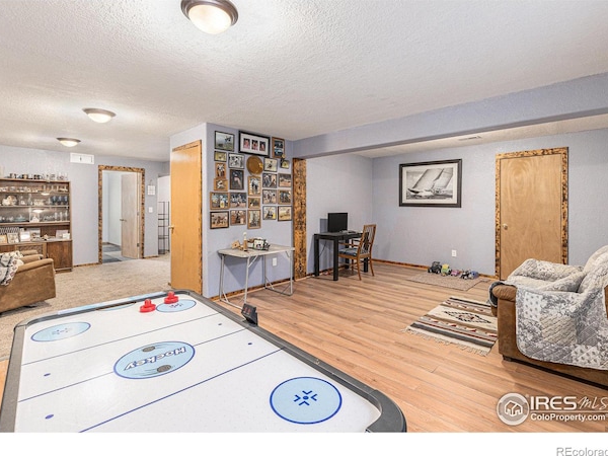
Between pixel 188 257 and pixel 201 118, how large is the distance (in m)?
1.87

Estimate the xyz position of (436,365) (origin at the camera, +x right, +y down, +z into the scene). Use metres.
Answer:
(1.06, 1.10, 2.57)

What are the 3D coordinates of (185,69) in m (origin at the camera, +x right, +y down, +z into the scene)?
(-0.92, -1.23, 2.45)

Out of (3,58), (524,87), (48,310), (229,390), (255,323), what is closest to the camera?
(229,390)

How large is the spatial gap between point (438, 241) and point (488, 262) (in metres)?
0.94

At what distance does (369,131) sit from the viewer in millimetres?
4114

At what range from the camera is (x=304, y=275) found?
18.1 ft

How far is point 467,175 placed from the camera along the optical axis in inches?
228

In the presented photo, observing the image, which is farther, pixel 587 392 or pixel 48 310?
pixel 48 310

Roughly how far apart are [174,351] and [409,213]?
238 inches

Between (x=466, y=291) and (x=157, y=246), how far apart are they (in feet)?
22.0

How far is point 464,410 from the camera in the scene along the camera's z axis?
2.01 meters

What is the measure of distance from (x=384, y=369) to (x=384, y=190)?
5028mm

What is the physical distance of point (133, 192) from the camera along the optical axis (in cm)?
743

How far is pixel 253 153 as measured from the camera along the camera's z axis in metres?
4.57

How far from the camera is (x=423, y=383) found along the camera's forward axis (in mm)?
2310

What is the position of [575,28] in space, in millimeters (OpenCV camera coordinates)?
(1640, -1206, 1962)

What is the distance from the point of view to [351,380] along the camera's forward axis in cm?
102

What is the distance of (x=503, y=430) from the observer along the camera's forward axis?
1849 mm

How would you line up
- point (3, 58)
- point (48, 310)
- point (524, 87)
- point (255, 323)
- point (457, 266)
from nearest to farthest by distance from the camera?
point (255, 323)
point (3, 58)
point (524, 87)
point (48, 310)
point (457, 266)

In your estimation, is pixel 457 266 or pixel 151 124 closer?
pixel 151 124

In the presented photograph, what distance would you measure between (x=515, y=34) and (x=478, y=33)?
0.24m

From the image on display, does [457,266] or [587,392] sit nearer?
[587,392]
